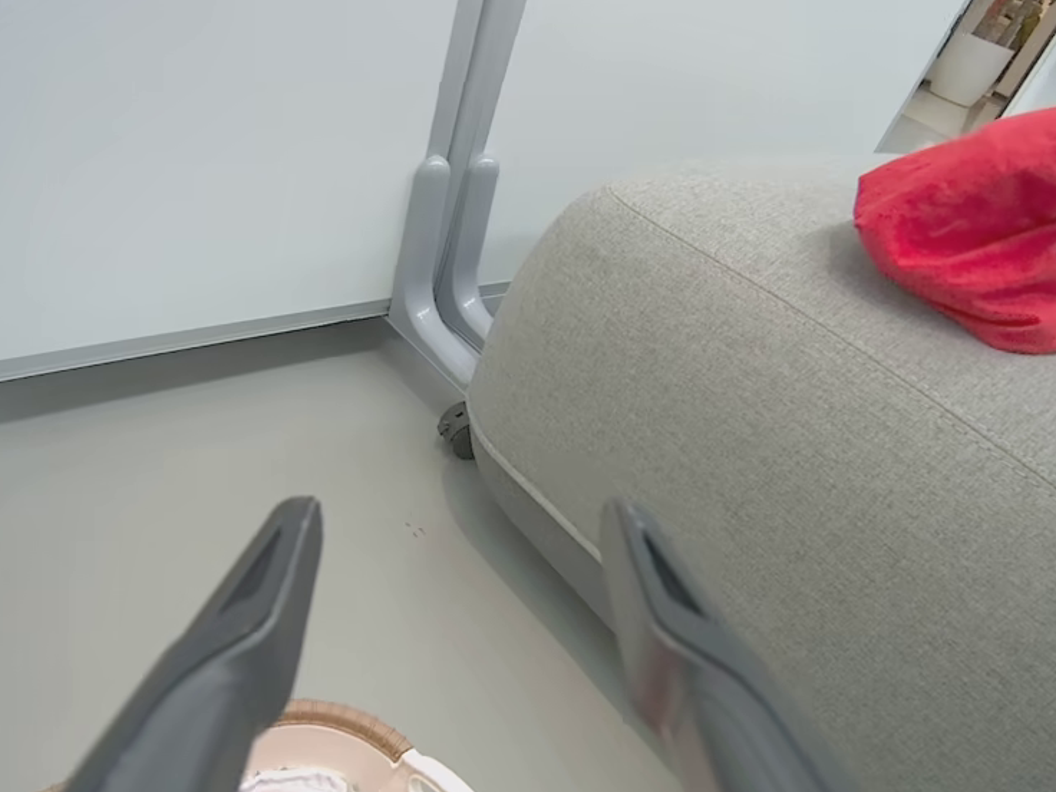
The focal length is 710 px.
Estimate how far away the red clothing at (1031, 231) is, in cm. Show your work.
Physical span ~ 11.9 cm
Edges: (1022, 115), (1041, 351)
Apparent span = sqrt((1041 - 1022)**2 + (351 - 115)**2) = 237 px
Depth = focal length * physical span / apparent span = 710 * 11.9 / 237 = 35.6 cm
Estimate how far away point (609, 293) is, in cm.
46.2
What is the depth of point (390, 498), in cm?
67.4
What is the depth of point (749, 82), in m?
0.913
